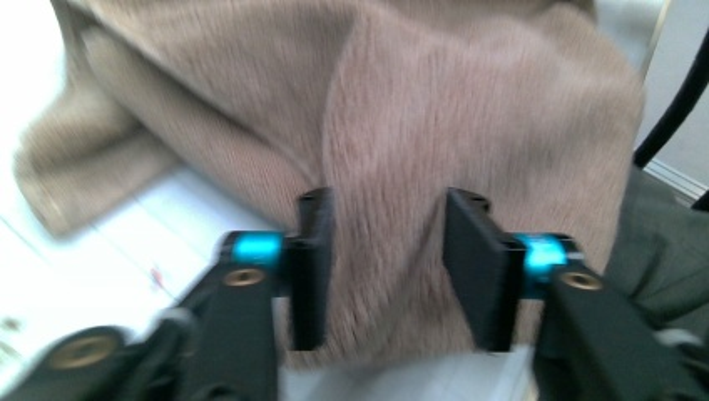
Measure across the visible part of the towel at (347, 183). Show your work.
Real span ≈ 24.7 cm
Opposite edges: (20, 183), (624, 183)
Span in the image = 624 − 20 = 604 px
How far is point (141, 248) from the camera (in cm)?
15.4
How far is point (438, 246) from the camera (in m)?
0.118
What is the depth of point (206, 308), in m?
0.065
